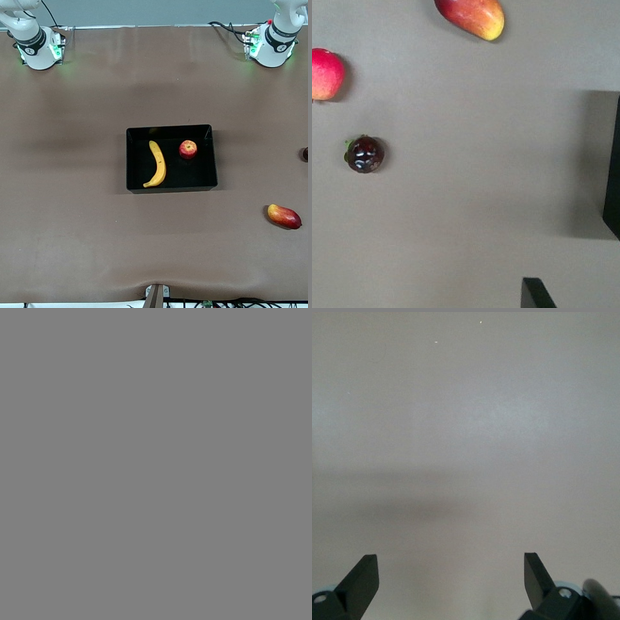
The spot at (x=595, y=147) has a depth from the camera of 63 centimetres.
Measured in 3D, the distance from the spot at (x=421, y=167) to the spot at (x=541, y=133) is 21 centimetres.
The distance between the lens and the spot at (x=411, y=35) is 59 centimetres.
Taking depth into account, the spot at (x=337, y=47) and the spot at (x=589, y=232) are 53 centimetres apart.
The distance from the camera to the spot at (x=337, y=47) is 59 centimetres.
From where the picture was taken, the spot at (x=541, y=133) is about 62 centimetres away.
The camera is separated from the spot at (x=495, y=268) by 66 centimetres.
